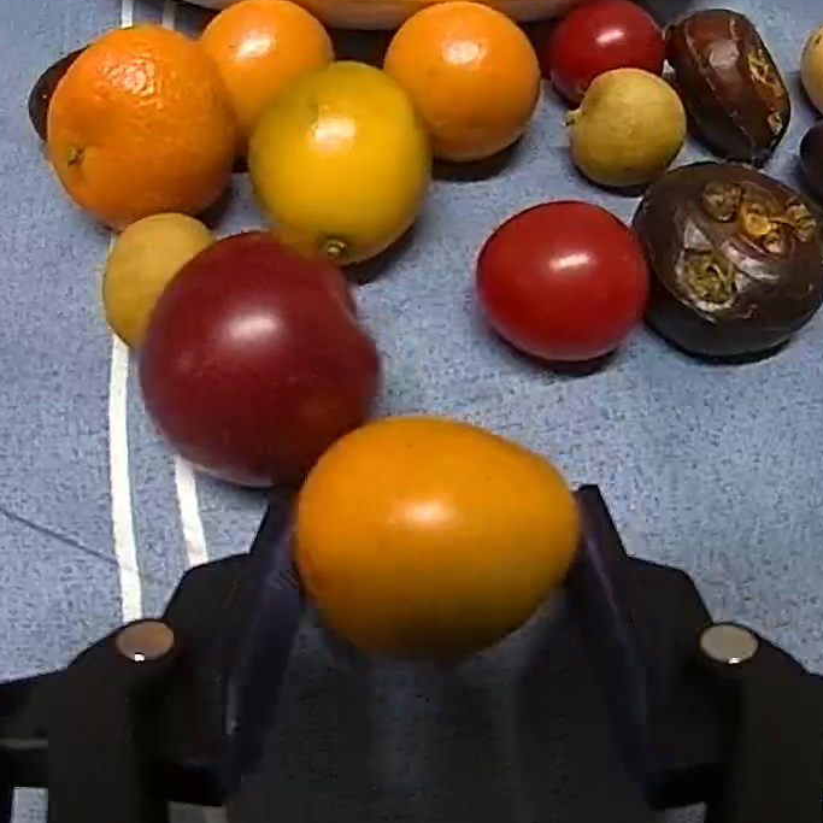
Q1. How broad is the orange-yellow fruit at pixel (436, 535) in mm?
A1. 40 millimetres.

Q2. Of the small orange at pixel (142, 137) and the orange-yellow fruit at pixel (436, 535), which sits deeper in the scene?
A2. The small orange.

